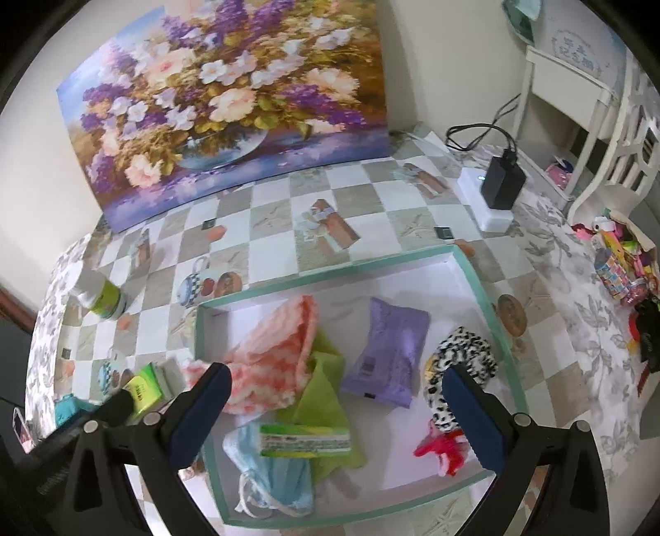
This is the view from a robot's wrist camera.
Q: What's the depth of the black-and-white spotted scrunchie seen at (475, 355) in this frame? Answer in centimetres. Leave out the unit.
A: 17.7
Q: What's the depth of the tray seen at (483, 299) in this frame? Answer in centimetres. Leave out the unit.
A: 22.7
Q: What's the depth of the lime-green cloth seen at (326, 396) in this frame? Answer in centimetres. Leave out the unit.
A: 19.8
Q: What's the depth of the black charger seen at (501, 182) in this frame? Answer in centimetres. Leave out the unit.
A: 24.2
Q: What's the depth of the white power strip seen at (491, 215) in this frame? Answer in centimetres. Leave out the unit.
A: 28.5
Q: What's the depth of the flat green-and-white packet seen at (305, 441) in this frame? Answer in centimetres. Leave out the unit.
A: 14.8
